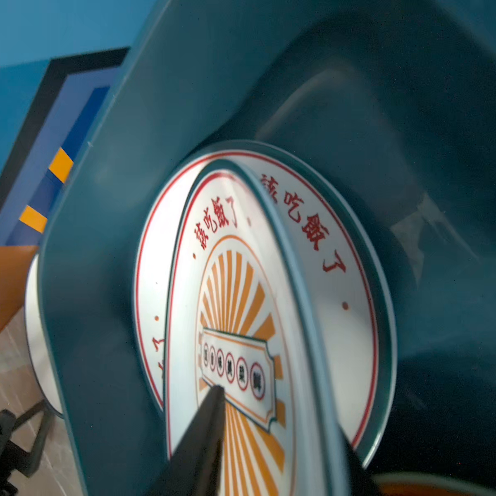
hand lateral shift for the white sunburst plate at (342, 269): right: 3 cm
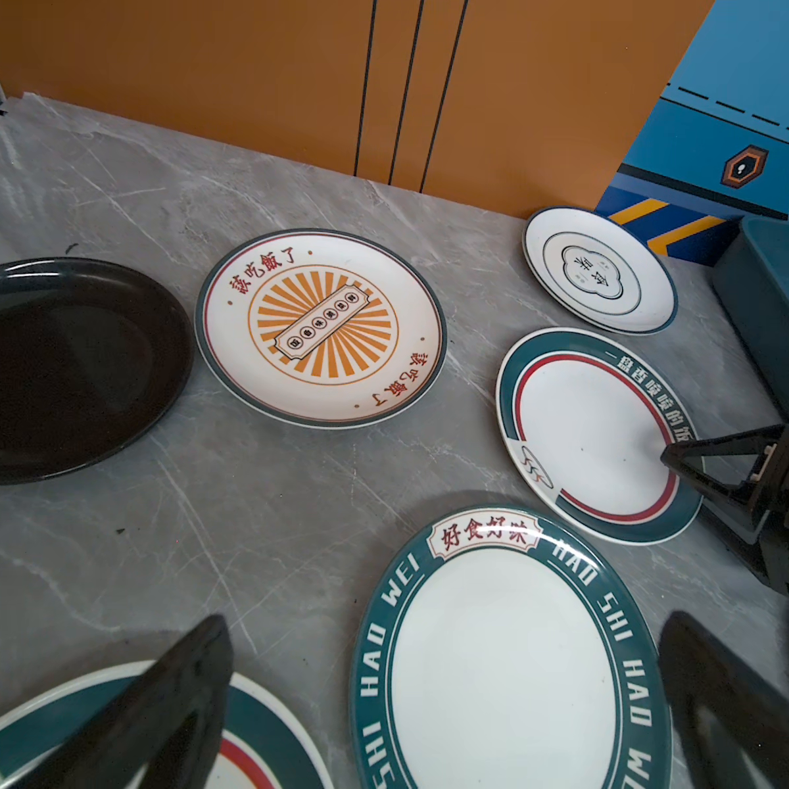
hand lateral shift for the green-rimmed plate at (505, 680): right: 3 cm
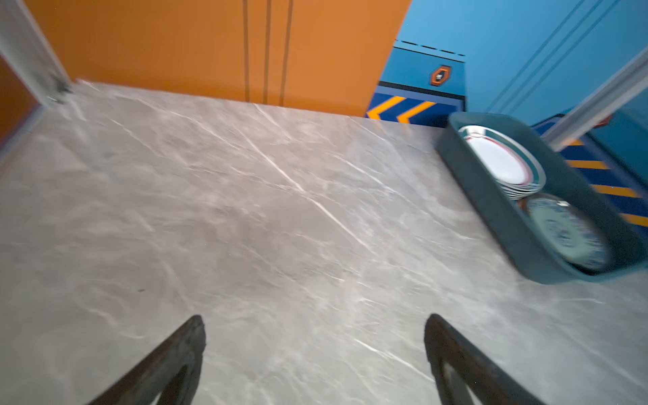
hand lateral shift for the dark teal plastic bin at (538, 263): right: 34 cm
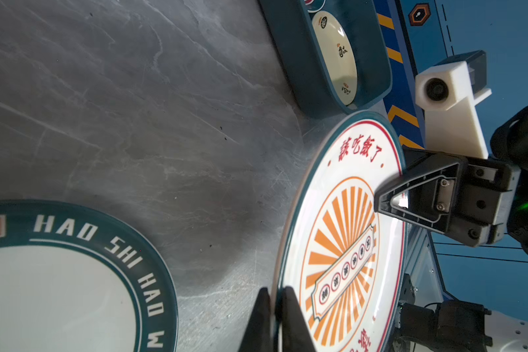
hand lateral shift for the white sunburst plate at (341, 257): right: 4 cm
